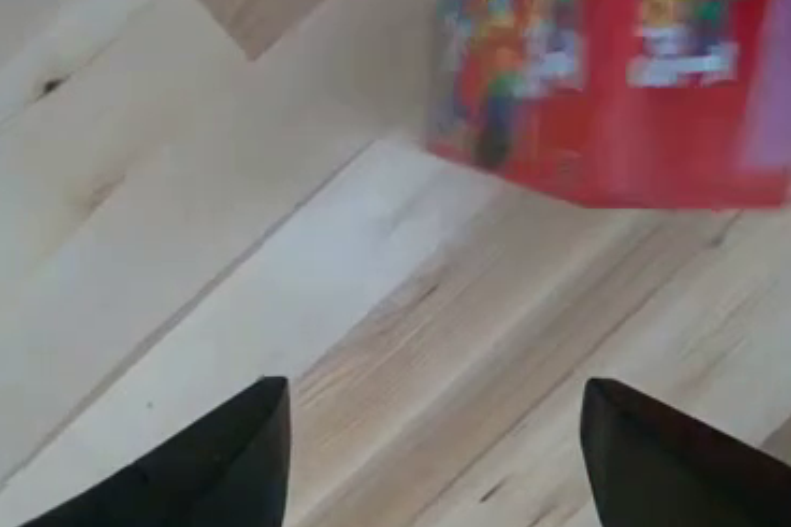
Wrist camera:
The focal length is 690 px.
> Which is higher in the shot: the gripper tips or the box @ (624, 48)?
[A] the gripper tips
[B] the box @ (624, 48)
B
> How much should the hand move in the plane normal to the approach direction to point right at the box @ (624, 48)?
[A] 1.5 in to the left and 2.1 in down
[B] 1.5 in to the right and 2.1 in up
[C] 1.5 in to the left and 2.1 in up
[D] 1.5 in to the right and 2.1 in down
B
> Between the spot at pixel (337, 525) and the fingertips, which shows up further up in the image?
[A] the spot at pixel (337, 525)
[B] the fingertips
B
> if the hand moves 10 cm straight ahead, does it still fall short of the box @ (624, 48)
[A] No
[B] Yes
A
